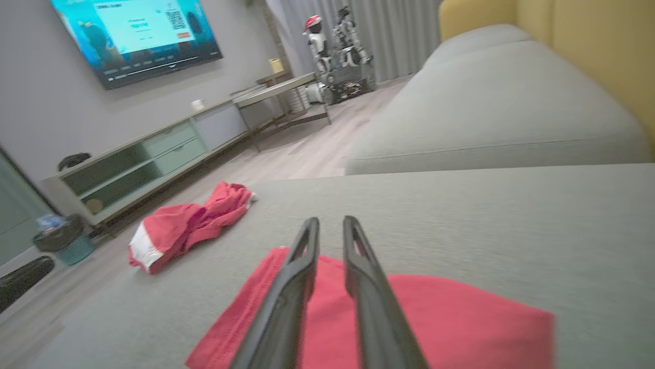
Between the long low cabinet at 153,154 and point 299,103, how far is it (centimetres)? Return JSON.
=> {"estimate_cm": 194}
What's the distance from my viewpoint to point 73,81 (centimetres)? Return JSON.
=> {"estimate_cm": 172}
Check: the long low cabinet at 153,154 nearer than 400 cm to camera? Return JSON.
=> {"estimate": true}
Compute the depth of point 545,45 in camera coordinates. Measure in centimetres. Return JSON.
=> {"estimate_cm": 95}
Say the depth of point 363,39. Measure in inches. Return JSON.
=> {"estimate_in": 133}
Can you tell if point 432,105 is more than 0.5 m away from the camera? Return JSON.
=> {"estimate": true}
